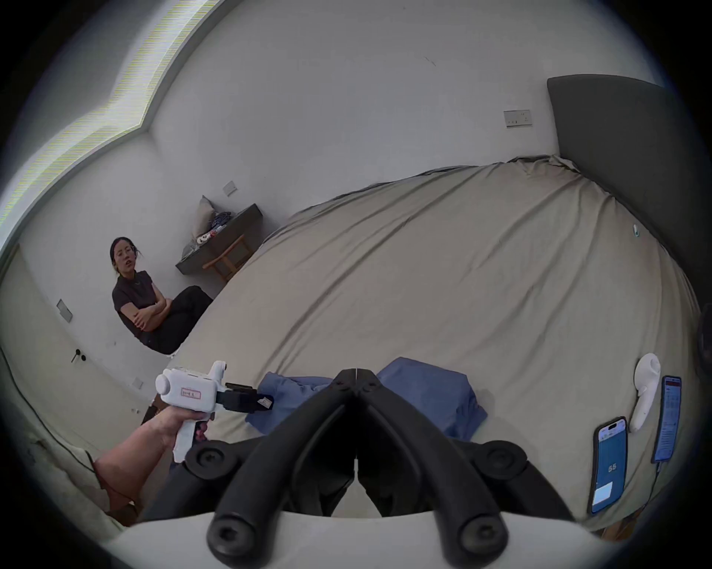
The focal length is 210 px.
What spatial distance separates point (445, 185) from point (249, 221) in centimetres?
148.2

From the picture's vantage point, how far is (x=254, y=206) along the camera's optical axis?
160.8 centimetres

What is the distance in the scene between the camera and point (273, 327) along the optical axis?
602mm

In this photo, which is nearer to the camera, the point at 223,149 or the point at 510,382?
the point at 510,382

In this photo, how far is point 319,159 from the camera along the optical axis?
47.84 inches

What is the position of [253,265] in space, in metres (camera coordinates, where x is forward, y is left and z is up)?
(1.115, 0.589, 0.115)

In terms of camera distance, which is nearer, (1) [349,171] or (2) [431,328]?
(2) [431,328]

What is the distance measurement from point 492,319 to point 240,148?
1.828m

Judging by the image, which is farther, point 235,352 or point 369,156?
point 369,156

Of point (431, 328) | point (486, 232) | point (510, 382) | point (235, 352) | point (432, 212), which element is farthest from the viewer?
point (432, 212)

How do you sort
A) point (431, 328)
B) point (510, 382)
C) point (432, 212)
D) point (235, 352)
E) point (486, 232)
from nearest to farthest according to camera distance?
point (510, 382) → point (431, 328) → point (486, 232) → point (235, 352) → point (432, 212)

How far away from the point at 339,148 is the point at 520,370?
4.518ft

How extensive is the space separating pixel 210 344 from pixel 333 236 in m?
0.693

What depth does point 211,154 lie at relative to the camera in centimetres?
129.6

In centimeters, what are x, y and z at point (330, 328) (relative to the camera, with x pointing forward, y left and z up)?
(50.5, 6.1, -10.7)

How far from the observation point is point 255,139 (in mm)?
1172

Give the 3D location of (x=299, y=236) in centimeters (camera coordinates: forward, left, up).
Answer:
(109.9, 30.6, 26.6)

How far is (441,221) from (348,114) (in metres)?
0.902

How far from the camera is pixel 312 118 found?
3.345ft

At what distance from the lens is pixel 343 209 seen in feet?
3.720

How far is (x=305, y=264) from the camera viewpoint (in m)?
0.814

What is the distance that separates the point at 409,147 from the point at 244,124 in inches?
46.24

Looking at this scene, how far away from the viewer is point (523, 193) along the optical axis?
1.917 feet
